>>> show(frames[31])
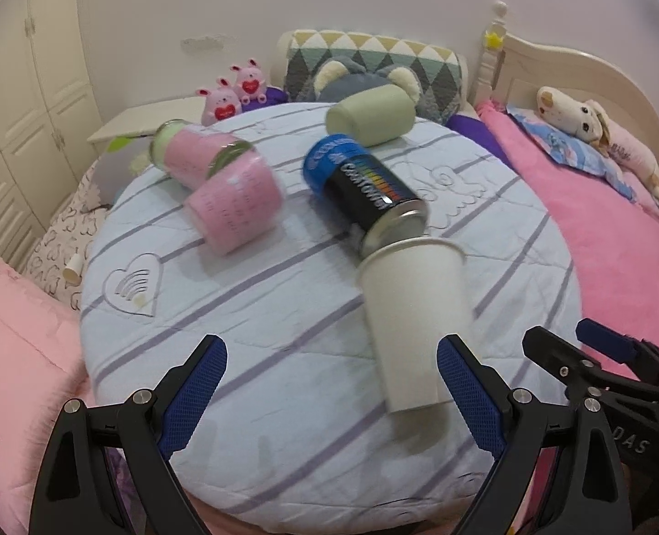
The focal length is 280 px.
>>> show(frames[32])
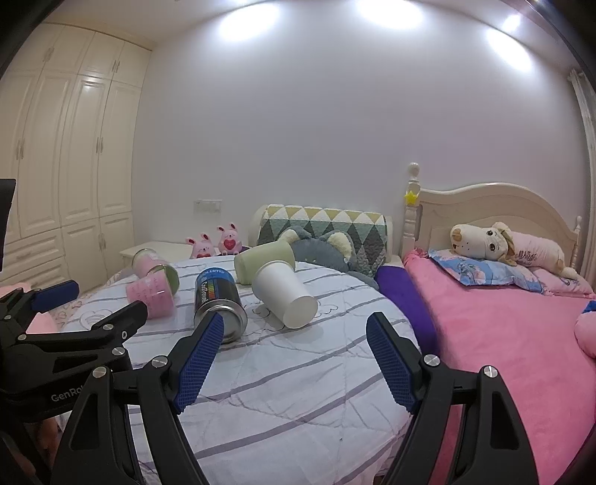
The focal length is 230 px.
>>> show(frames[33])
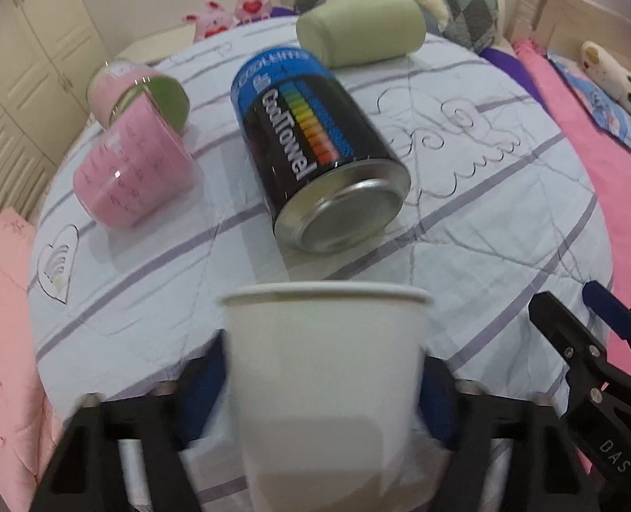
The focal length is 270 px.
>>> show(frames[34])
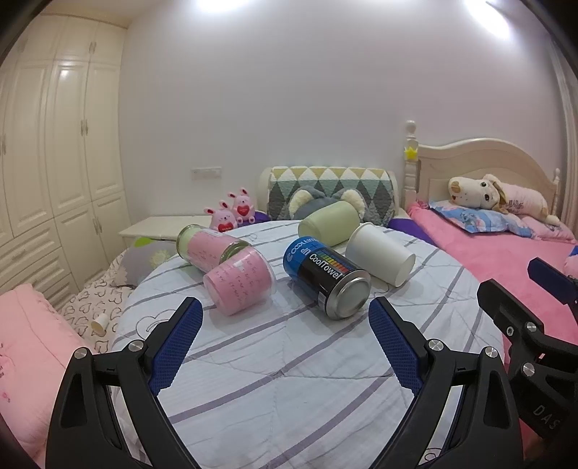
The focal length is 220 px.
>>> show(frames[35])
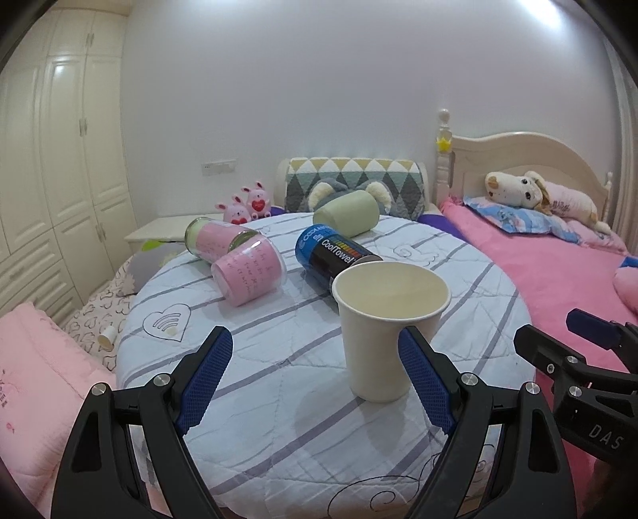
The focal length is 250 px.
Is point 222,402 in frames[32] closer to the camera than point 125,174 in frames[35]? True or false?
True.
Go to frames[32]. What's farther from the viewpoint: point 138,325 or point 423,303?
Point 423,303.
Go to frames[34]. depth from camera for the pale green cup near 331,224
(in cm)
About 38.8 centimeters.
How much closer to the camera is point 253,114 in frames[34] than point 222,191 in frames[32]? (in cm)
24.0 centimeters.
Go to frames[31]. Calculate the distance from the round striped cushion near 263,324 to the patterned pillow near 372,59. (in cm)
About 101.4 centimeters.
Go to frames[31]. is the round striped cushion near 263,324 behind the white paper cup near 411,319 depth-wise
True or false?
True.
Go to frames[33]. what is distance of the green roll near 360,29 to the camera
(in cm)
About 16.7 centimeters.
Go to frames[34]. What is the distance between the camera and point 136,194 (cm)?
About 160.3 centimeters.
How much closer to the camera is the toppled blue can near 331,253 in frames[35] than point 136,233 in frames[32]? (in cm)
152.7 centimeters.
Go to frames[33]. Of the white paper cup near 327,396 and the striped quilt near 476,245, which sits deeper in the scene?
The striped quilt.
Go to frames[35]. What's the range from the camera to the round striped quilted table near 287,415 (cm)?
About 14.8 centimeters.
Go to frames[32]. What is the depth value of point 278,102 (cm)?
About 117.9 centimeters.
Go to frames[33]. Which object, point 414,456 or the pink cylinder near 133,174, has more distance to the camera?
The pink cylinder near 133,174.
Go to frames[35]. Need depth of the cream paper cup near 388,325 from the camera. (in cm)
About 11.5 centimeters.
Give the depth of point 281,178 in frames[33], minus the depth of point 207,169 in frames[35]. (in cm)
-127.0 centimeters.
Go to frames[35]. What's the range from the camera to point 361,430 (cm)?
About 13.5 centimeters.
